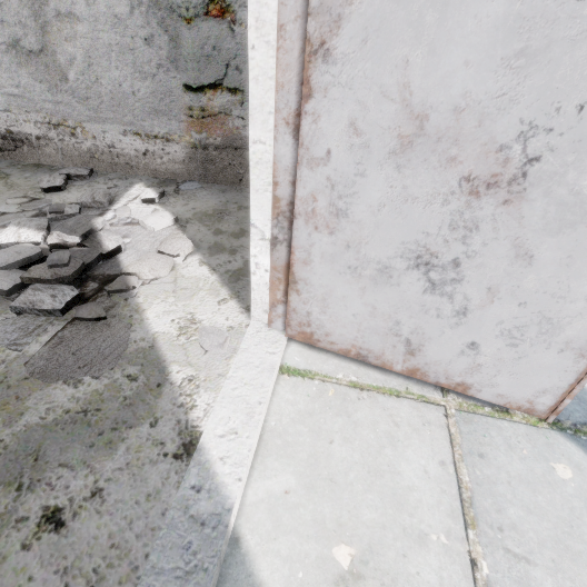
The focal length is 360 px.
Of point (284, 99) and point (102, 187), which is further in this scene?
point (102, 187)

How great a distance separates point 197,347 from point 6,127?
11.7 ft

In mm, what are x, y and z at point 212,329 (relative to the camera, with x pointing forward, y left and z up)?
(1771, 412, -184)

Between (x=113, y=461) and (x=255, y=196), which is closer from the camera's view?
(x=113, y=461)

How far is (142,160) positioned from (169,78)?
0.81 metres

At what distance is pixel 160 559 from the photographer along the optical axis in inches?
40.0

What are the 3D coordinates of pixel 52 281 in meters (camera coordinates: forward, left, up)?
(1.86, 1.32, 0.06)

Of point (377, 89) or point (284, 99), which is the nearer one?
point (377, 89)

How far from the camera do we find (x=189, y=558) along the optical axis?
3.36 ft

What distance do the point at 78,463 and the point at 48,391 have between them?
398mm

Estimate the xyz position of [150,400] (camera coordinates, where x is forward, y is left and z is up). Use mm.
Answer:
(1442, 601, -450)

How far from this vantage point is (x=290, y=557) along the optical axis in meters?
1.14

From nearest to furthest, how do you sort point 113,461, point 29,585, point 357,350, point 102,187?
1. point 29,585
2. point 113,461
3. point 357,350
4. point 102,187

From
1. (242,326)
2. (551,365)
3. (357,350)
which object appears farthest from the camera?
(242,326)

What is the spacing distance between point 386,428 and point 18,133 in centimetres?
432

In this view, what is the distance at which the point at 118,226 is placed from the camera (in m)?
2.60

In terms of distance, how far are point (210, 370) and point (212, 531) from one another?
66 centimetres

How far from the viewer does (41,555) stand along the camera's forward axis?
992 mm

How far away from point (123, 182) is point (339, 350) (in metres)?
2.76

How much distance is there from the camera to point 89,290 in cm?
197

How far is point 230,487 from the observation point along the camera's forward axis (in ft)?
3.93

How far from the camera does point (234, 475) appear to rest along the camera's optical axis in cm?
123

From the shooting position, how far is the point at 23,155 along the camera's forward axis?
3.58 metres
